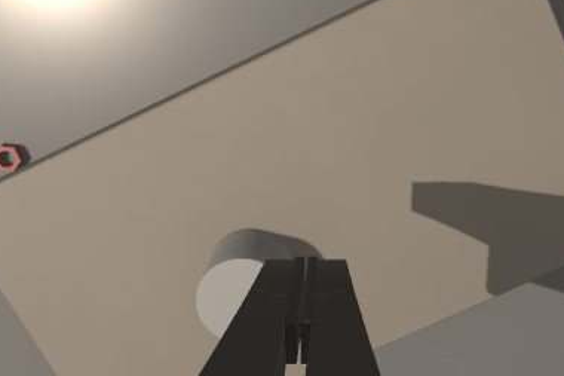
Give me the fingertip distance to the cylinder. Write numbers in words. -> seven centimetres
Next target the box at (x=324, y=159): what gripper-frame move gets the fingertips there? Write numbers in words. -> right zero centimetres; up zero centimetres; forward eight centimetres
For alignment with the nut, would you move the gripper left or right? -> left
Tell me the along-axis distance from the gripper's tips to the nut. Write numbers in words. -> nine centimetres
